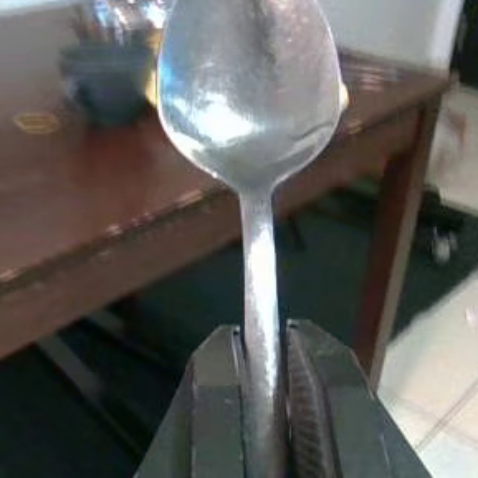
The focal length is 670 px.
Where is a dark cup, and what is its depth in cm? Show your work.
Position in the image: (113, 93)
Edges: (63, 83), (144, 83)
Size in pixels = 144 − 63 = 81 px
Physical size ≈ 7.5 cm
Distance = focal length × physical size / size in pixels = 670 × 7.5 / 81 = 62.0 cm
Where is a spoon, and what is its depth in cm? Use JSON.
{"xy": [248, 66], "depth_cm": 13.0}
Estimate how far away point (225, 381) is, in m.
0.09
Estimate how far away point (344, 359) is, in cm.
8.8
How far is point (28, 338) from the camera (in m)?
0.45
